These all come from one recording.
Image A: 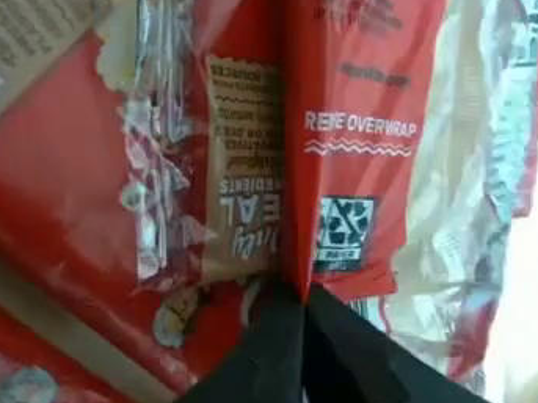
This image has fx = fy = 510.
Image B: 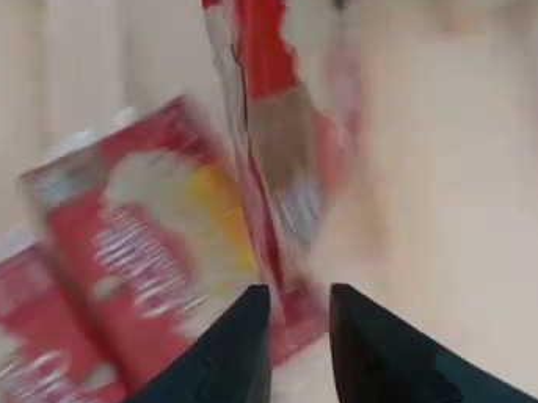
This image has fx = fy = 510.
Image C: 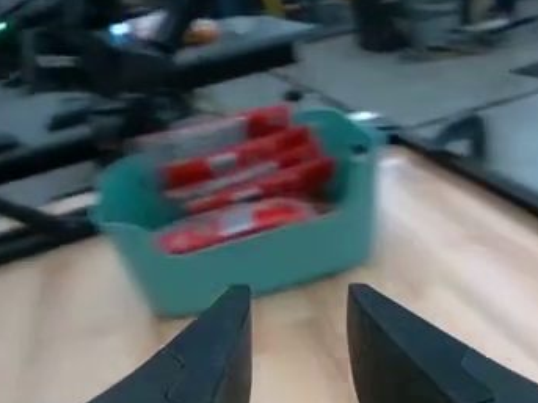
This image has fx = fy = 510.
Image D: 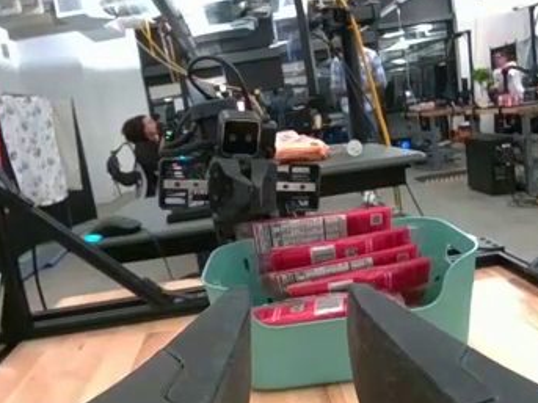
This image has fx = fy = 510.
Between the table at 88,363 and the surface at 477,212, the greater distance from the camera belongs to the surface at 477,212.
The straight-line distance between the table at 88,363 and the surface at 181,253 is 43 cm.
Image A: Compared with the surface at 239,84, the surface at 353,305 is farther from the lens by 2 cm.
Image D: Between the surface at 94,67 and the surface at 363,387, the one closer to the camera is the surface at 363,387.
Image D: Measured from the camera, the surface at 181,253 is 105 cm away.
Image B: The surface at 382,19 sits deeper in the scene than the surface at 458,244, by 5 cm.
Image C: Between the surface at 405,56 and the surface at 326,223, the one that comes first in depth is the surface at 326,223.
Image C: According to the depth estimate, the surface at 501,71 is 359 cm from the camera.
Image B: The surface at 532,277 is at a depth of 29 cm.
